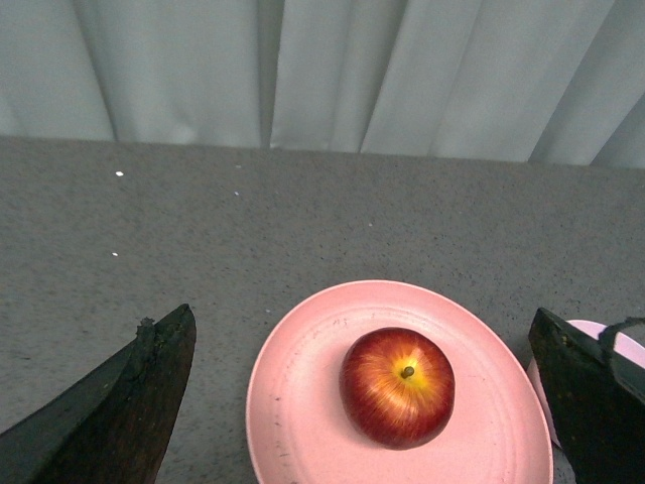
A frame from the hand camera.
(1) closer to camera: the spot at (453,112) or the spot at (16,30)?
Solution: spot at (16,30)
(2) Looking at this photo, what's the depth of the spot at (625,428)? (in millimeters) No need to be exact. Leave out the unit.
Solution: 71
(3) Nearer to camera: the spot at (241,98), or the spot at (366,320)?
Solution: spot at (366,320)
